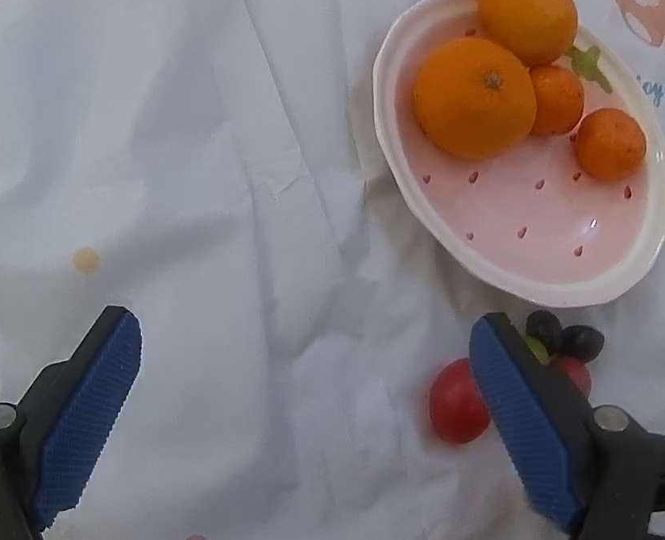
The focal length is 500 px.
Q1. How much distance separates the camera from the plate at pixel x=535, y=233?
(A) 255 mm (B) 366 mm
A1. A

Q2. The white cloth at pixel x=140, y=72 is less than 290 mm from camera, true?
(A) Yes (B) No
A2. A

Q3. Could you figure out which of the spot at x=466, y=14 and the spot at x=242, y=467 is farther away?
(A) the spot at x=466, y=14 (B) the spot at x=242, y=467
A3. A

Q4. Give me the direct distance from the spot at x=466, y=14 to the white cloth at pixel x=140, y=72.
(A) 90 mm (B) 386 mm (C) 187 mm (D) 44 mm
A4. C

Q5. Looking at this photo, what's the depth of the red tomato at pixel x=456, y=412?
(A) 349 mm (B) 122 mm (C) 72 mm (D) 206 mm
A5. D

